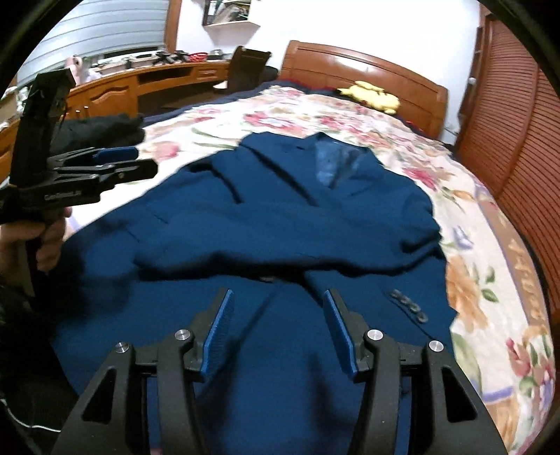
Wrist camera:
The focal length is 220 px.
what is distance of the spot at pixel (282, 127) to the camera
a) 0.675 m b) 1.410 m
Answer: a
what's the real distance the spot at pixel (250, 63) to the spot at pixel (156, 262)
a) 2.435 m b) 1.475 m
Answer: b
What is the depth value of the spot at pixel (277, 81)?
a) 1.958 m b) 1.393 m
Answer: b
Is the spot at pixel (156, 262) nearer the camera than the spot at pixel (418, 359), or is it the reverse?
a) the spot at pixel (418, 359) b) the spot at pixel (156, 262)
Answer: a
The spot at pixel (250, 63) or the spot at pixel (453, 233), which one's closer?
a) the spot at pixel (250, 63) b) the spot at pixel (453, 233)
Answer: b
